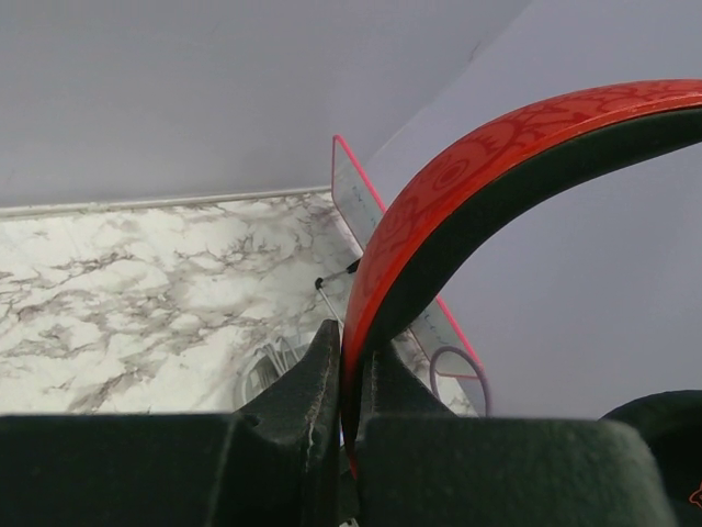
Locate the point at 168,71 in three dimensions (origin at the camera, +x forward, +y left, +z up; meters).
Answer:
(0.548, 0.205, 0.216)

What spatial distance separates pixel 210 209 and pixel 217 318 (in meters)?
0.207

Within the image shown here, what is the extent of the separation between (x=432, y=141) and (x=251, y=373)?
23.14 inches

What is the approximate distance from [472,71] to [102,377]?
31.12 inches

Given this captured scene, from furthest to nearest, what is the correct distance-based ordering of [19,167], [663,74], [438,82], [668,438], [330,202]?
[330,202], [438,82], [663,74], [19,167], [668,438]

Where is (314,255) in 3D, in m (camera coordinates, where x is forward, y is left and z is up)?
(0.920, 0.069, 0.016)

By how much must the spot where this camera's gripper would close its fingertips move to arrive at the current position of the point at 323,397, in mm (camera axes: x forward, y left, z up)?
(-64, 7, -3)

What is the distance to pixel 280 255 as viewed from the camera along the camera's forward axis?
86.5cm

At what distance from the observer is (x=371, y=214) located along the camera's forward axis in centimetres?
75.3

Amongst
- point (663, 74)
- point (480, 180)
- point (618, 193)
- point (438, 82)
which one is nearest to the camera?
point (480, 180)

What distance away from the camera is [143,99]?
22.38 inches

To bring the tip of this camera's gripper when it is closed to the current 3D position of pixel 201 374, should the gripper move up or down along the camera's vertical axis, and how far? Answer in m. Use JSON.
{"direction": "down", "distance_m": 0.131}

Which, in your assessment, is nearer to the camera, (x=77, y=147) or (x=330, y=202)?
(x=77, y=147)

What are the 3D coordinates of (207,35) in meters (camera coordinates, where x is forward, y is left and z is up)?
(0.529, 0.156, 0.249)

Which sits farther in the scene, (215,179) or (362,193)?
(215,179)

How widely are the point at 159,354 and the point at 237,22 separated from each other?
0.417 m

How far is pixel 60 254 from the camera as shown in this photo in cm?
62.5

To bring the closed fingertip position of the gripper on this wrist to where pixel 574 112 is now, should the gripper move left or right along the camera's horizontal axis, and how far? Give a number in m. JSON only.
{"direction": "right", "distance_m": 0.044}

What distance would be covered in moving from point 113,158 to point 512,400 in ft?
2.750

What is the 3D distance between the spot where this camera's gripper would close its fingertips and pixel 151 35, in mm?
475

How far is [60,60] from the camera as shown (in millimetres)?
472

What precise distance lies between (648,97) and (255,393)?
0.666m

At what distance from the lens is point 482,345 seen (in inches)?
38.90

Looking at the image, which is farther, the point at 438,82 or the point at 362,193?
the point at 438,82

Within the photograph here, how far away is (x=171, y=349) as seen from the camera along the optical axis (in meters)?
0.649

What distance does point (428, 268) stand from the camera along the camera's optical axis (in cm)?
10.5

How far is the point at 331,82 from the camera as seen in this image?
0.725 meters
